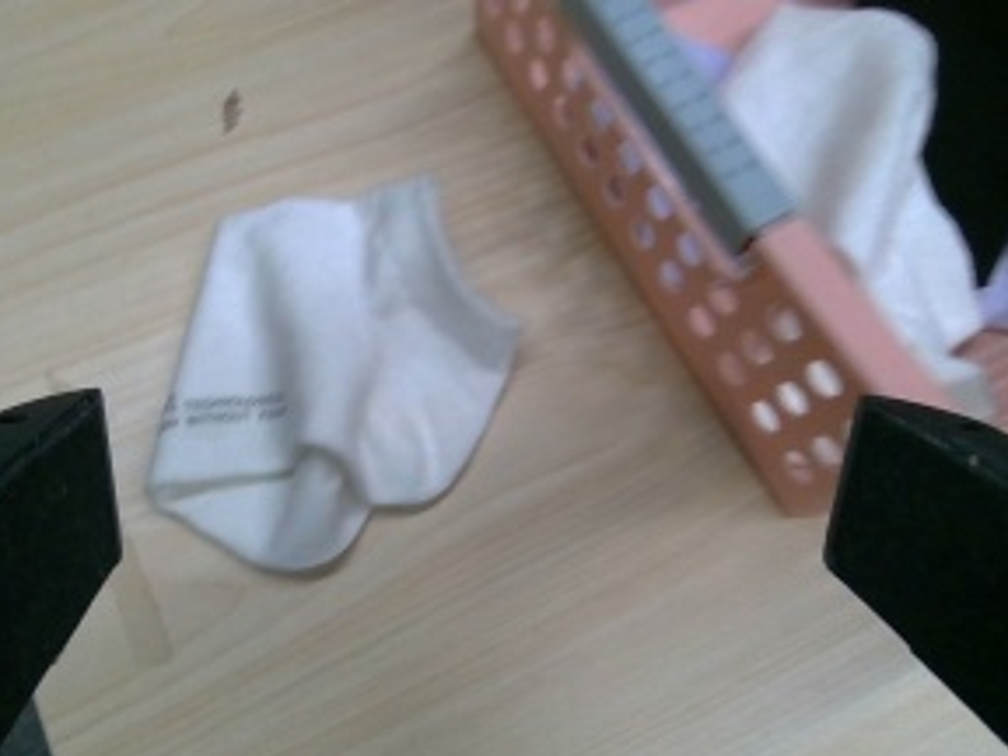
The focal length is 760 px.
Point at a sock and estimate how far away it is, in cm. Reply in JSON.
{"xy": [334, 397], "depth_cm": 21.9}
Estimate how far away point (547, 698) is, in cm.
19.9
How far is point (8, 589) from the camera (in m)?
0.072
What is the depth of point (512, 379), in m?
0.225
